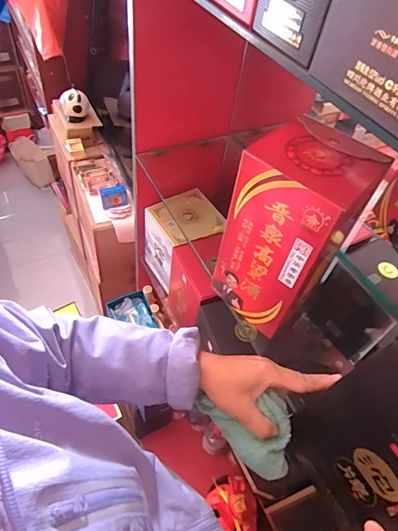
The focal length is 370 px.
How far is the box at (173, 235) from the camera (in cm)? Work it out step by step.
Edges: (205, 196), (145, 262)
Physical span ≈ 24.0 cm
Apparent span = sqrt((205 - 145)^2 + (262 - 196)^2) = 89 px
Depth = focal length * physical span / apparent span = 370 * 24.0 / 89 = 99.8 cm
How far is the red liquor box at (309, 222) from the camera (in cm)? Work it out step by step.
Edges: (339, 130), (229, 306)
Physical span ≈ 27.7 cm
Apparent span = sqrt((339 - 229)^2 + (306 - 130)^2) = 208 px
Depth = focal length * physical span / apparent span = 370 * 27.7 / 208 = 49.3 cm
